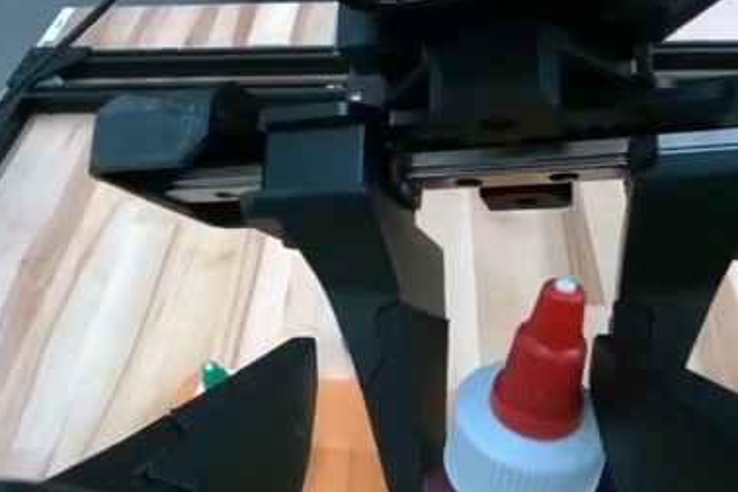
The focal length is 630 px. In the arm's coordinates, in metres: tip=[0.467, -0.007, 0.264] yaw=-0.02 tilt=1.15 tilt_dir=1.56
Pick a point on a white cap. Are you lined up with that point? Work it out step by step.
White cap: at (524, 479)
Spot straight below the gripper: (458, 377)
Offset right in the picture ~ 0.008 m
Offset up in the picture ~ -0.019 m
Picture right, in the arm's axes = (cos(yaw), sin(yaw)) = (cos(-0.02), sin(-0.02)) = (1.000, -0.020)
Picture up, in the arm's axes = (-sin(yaw), cos(yaw)) = (0.020, 1.000)
Move = offset right * picture right + offset up * picture up = 0.008 * (1.000, -0.020) + (-0.019) * (0.020, 1.000) = (0.008, -0.019) m
Goal = tip + move = (0.467, -0.007) + (0.008, -0.019) = (0.475, -0.026) m
Length of the move = sqrt(0.008**2 + (-0.019)**2) = 0.021 m
Lined up (within 0.02 m)? 0.021 >= 0.02, so no
